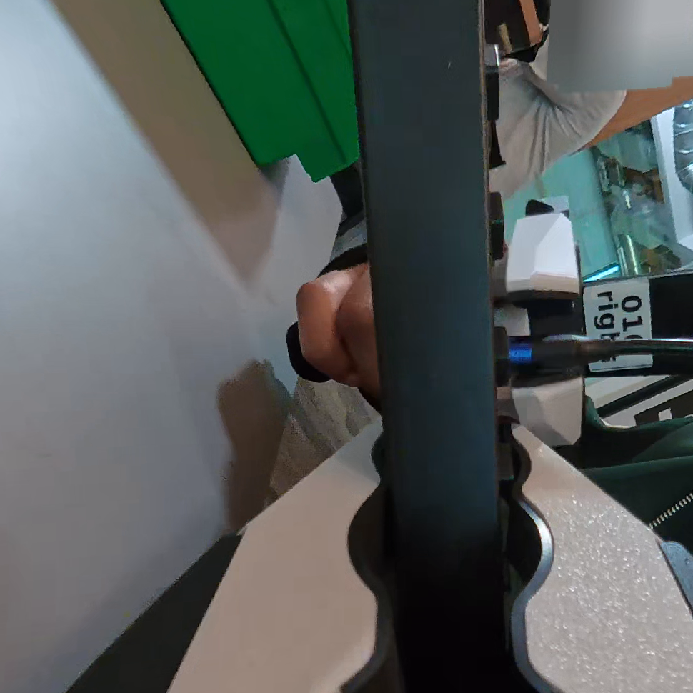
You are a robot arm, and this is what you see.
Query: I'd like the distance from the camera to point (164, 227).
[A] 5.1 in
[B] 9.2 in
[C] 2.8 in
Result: B
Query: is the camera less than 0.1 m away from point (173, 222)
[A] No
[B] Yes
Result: A
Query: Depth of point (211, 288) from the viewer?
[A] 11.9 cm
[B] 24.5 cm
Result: B
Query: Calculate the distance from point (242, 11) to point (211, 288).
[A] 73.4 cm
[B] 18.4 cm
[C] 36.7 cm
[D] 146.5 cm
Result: B
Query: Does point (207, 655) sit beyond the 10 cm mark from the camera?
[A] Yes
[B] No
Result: B
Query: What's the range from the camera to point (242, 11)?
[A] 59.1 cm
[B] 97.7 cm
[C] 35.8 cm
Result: C
